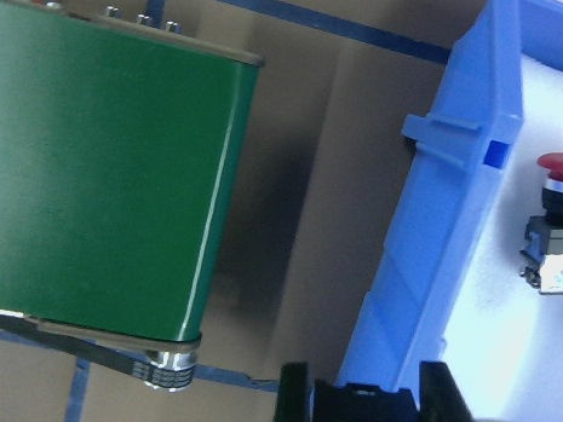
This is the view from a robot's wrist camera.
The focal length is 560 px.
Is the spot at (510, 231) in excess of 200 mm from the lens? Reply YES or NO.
YES
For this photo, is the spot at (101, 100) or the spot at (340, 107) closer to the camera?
spot at (101, 100)
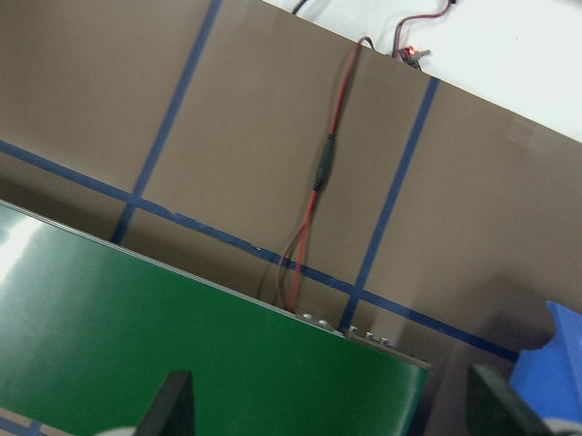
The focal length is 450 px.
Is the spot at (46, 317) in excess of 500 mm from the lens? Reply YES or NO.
NO
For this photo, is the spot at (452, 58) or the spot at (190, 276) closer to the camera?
spot at (190, 276)
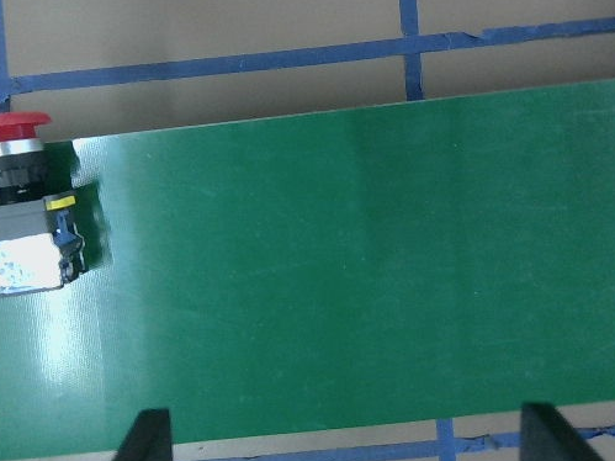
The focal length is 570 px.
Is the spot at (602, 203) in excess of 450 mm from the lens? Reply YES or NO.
NO
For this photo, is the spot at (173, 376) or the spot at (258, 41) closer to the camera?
spot at (173, 376)
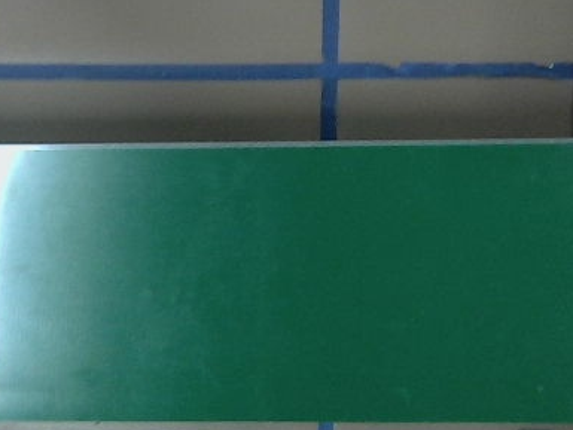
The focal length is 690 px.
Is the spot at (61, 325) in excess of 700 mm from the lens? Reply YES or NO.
NO
